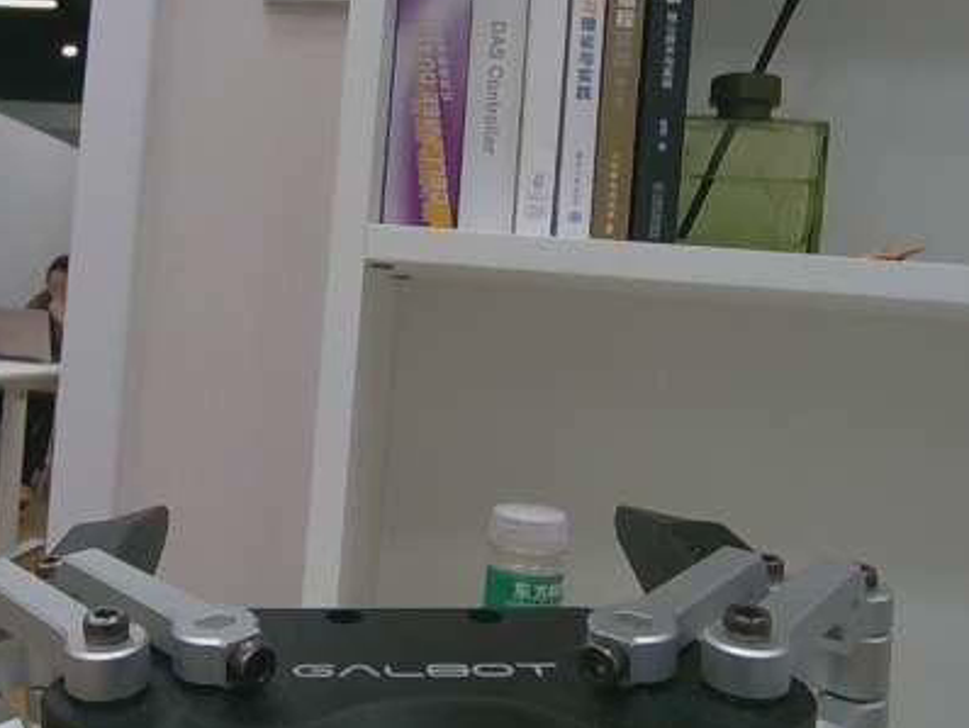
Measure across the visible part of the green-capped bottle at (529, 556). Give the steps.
True size: about 3.8 cm
Edges: (490, 556), (566, 556)
Size in the image = 566 - 490 = 76 px
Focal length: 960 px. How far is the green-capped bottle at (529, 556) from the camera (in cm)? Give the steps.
Depth = focal length * true size / size in the image = 960 * 3.8 / 76 = 48.0 cm
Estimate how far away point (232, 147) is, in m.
0.747
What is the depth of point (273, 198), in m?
0.742
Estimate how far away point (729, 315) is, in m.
0.686
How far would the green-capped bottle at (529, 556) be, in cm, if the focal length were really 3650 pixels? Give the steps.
Depth = focal length * true size / size in the image = 3650 * 3.8 / 76 = 182.5 cm
